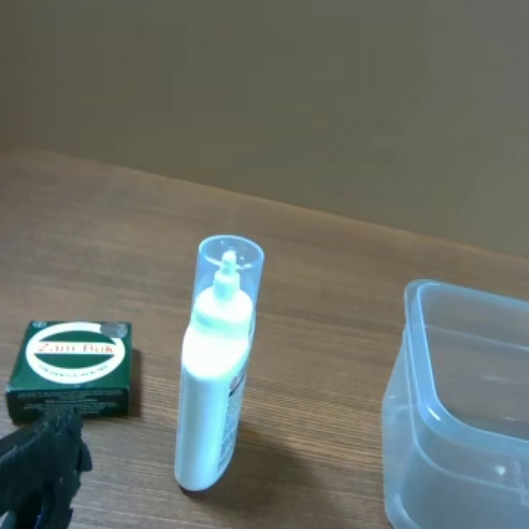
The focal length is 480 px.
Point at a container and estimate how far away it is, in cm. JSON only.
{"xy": [506, 359], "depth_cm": 32.9}
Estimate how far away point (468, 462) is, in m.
0.209
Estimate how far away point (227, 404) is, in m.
0.223
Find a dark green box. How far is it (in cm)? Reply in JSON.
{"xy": [71, 373], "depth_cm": 27.6}
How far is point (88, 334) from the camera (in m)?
0.302
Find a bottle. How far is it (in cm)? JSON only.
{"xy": [221, 329], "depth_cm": 21.1}
